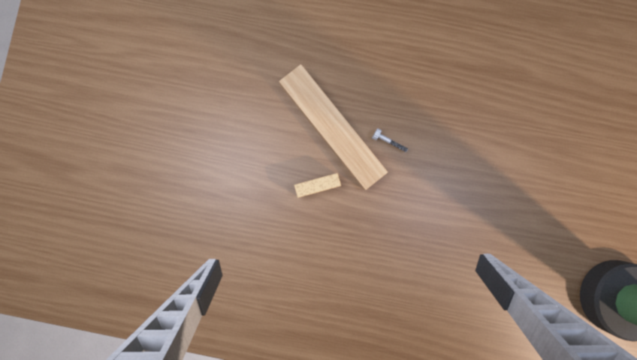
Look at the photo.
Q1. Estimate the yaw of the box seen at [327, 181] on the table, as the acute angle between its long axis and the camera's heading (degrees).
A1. 78

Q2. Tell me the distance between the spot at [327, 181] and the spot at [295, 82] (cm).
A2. 12.7

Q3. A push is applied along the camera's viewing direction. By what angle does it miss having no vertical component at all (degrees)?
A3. 88

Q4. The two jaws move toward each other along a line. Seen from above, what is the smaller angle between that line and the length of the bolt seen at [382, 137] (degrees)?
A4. 29

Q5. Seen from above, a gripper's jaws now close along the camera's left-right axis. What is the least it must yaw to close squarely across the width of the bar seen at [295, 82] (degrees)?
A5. 35

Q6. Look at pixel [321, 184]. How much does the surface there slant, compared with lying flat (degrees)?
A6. 0

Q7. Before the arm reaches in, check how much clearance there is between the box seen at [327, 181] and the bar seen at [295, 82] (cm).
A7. 1.4

